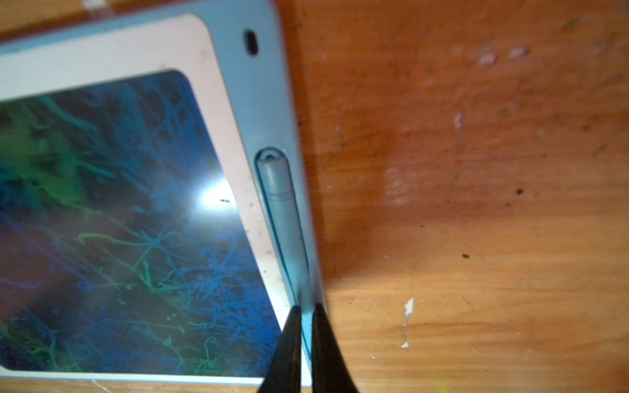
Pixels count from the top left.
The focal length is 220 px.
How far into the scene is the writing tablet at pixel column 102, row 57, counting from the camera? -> 2.2 inches
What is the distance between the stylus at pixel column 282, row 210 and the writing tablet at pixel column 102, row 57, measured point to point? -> 2.4 inches
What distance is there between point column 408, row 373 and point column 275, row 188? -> 5.6 inches
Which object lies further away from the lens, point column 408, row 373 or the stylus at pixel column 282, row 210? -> point column 408, row 373
